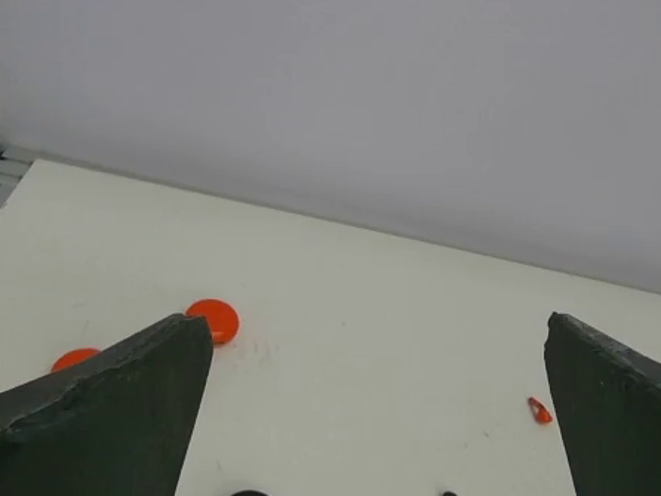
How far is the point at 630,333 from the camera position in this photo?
734 millimetres

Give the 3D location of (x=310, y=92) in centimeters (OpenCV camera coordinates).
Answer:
(-2.1, -17.4, 65.6)

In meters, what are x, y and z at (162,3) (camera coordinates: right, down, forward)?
(-0.168, -0.245, 0.597)

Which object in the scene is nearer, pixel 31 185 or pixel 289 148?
pixel 31 185

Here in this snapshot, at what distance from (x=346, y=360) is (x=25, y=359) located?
0.891 ft

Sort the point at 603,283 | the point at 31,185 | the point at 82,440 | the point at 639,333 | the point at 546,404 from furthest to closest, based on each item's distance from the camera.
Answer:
the point at 603,283, the point at 639,333, the point at 31,185, the point at 546,404, the point at 82,440

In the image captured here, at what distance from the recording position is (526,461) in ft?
1.716

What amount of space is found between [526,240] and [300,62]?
39.1 cm

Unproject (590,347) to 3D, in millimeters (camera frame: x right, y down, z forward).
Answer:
(52, 20, 113)

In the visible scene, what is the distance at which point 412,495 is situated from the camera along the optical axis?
466mm

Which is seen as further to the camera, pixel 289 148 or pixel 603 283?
pixel 603 283

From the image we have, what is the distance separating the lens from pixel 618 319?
0.748 metres

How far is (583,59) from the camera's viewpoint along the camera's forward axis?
24.89 inches

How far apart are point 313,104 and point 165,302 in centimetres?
27.6

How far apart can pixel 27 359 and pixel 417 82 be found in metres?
0.468

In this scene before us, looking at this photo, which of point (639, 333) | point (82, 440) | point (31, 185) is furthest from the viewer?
point (639, 333)

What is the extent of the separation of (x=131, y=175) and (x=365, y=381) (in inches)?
15.19

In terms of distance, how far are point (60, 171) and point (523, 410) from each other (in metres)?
0.563

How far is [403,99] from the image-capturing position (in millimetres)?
661

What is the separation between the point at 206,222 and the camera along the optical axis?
26.22 inches

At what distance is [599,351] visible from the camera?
0.357 ft

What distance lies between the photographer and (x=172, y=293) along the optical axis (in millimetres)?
568

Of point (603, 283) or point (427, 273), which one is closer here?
point (427, 273)
